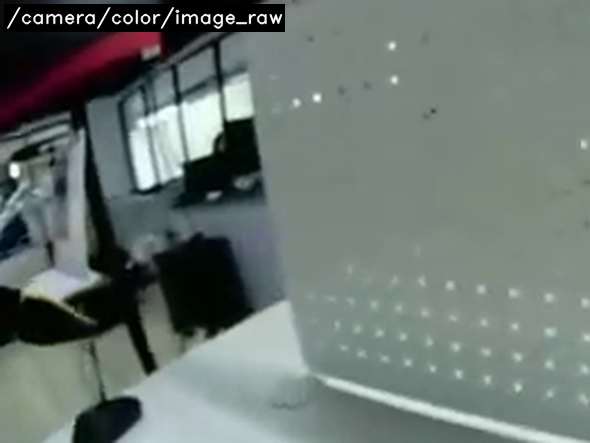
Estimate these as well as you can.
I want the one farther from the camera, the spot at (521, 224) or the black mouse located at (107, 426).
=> black mouse located at (107, 426)
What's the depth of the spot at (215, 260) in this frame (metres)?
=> 2.780
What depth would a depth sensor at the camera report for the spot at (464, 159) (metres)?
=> 0.305
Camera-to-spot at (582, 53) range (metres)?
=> 0.231
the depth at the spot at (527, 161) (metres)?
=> 0.273
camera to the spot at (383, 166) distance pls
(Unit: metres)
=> 0.357
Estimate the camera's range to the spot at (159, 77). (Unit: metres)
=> 5.653
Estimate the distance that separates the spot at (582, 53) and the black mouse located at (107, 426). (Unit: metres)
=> 0.542
